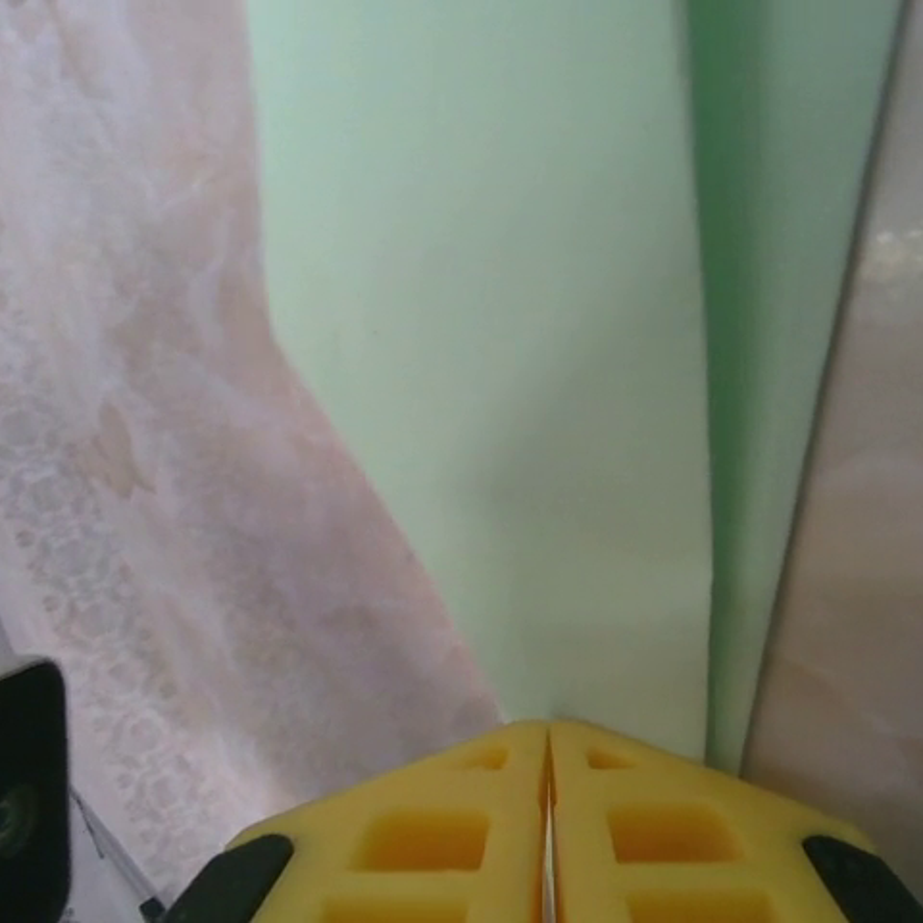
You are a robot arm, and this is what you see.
Centering the tool tip on the paper at [508, 349] calls for a sideways translation of 0.5 centimetres to the left.
For the fingertips to be even with the paper at [508, 349], the arm must advance 1.3 centimetres.
For the jaws to point directly at the paper at [508, 349], the camera frame direction is up.
